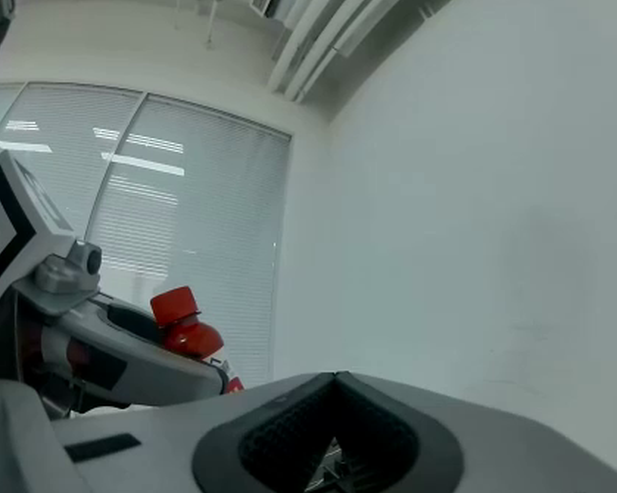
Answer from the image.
Input: For this image, determine the depth of point (379,289). [mm] Answer in JSON.
Output: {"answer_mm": 873}
Input: What depth does the camera see point (277,286) at? [mm] Answer in JSON.
Output: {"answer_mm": 1328}
Input: Need depth of point (539,333) from the camera. [mm] Answer in JSON.
Output: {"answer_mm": 342}
Input: Estimate the camera's range to point (208,203). [mm] Answer in JSON.
Output: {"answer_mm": 1302}
Input: Tell me how far into the scene point (494,255) sits, measured from the camera. [mm] Answer in JSON.
Output: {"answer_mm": 495}
Input: What's the camera's distance to point (494,292)? [mm] Answer in JSON.
Output: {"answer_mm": 474}
Input: Point (470,358) is how far from the camera? [mm] Answer in JSON.
Output: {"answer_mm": 482}
